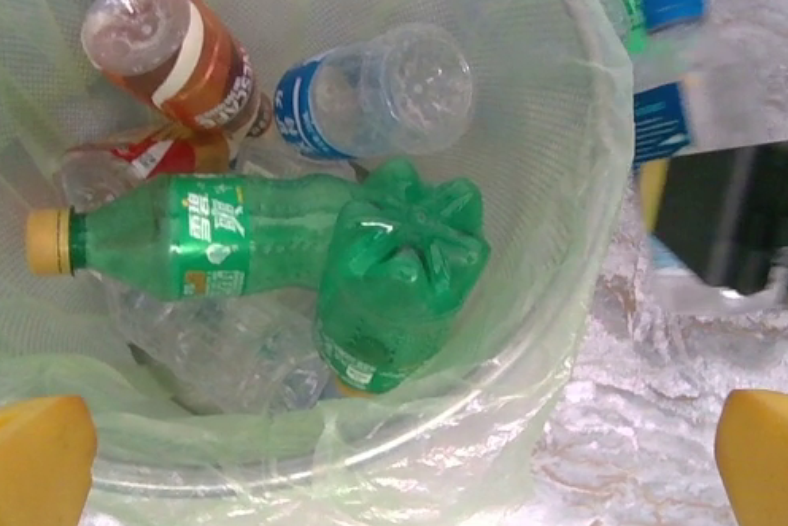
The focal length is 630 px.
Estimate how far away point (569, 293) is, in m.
0.176
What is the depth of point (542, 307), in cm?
17.8
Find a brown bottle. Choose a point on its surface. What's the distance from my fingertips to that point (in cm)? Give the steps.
Where the fingertips would meet: pixel (402, 429), depth ≈ 9.3 cm
Brown bottle: pixel (154, 38), depth ≈ 28.6 cm
Ahead = object depth - fingertip depth = 28.6 - 9.3 = 19.3 cm
Right of the fingertips ≈ -11.1 cm
Down from the fingertips ≈ -10.7 cm
Total distance = sqrt(ahead^2 + right^2 + down^2) = sqrt(19.3^2 + (-11.1)^2 + (-10.7)^2) = 24.7 cm
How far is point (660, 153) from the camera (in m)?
0.280
